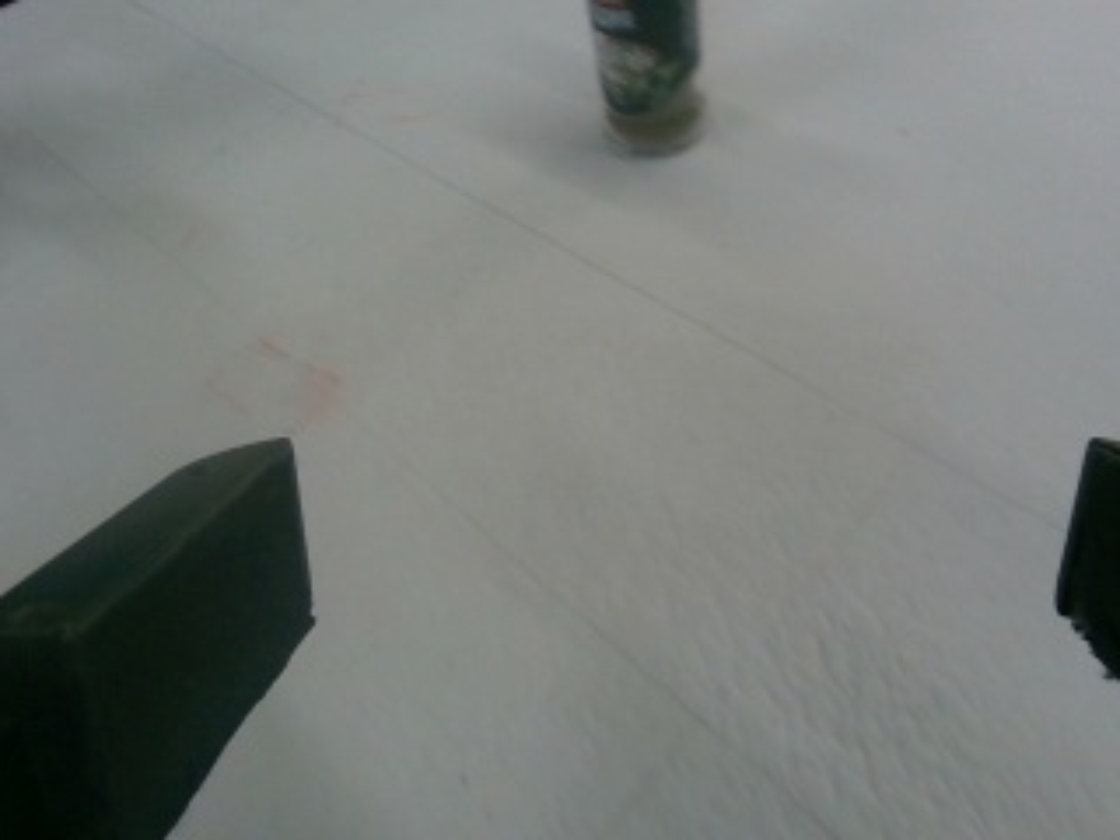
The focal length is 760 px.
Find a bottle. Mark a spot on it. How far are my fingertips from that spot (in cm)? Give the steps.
Where the fingertips would meet: pixel (671, 463), depth ≈ 11.2 cm
Bottle: pixel (652, 71), depth ≈ 26.1 cm
Ahead = object depth - fingertip depth = 26.1 - 11.2 = 14.9 cm
Right of the fingertips ≈ 0.5 cm
Down from the fingertips ≈ -12.6 cm
Distance = √(ahead² + right² + down²) = √(14.9² + 0.5² + (-12.6)²) = 19.5 cm
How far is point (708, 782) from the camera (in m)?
0.169
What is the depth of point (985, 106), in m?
0.282
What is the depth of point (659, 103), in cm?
27.2
